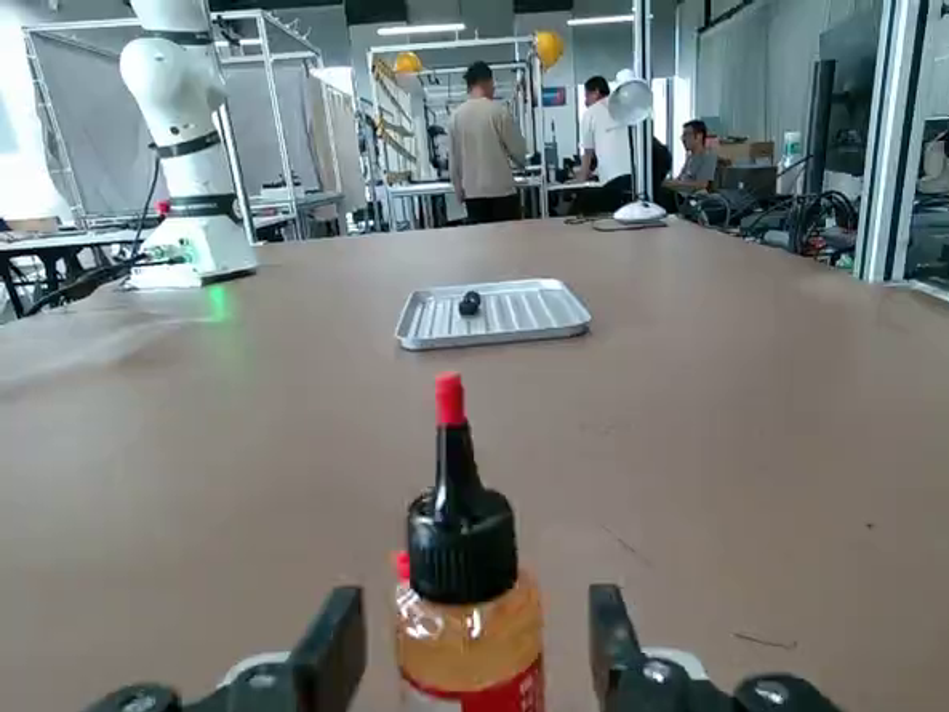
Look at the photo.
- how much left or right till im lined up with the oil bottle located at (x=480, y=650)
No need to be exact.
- 2 millimeters right.
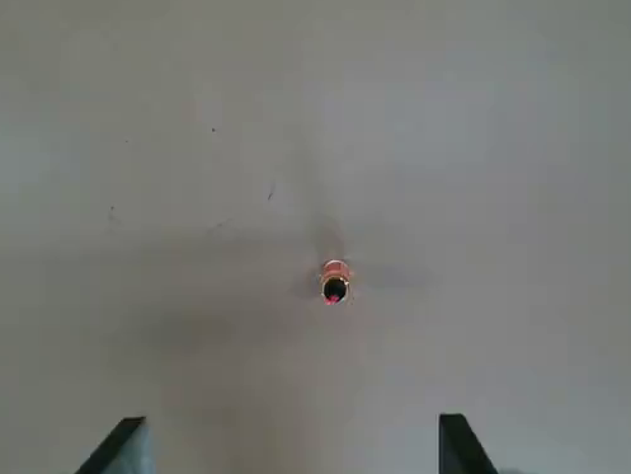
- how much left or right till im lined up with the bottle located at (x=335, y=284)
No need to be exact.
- 18 millimeters right.
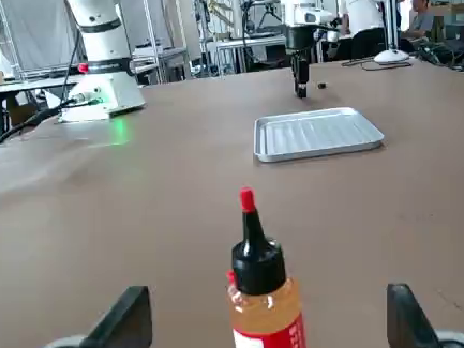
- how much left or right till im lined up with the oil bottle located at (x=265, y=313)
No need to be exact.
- 4 millimeters left.
